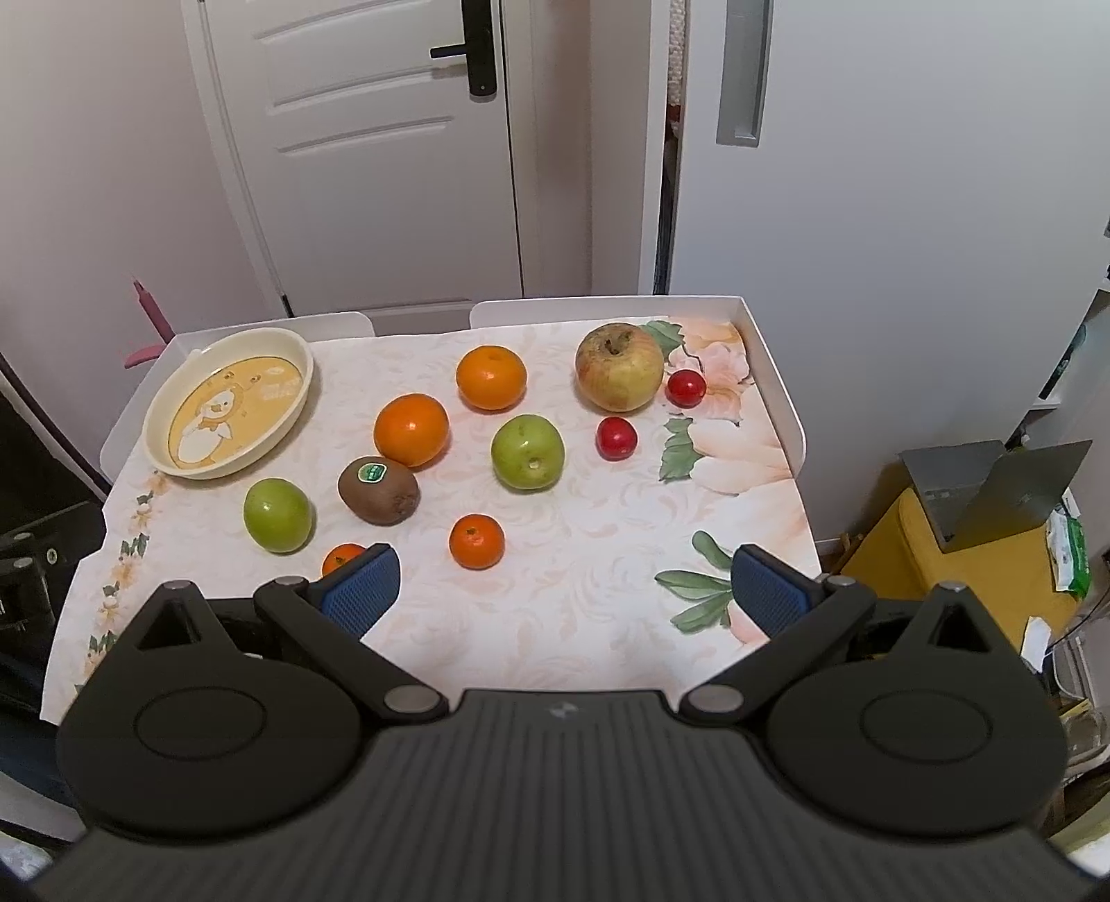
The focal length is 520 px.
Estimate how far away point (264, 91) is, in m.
0.95
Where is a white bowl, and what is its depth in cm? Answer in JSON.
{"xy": [256, 343], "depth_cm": 49.2}
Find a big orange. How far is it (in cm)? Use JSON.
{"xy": [410, 427], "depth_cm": 37.7}
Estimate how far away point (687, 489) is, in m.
0.38
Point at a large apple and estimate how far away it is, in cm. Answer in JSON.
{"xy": [618, 361], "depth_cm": 39.9}
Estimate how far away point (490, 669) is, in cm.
29.5
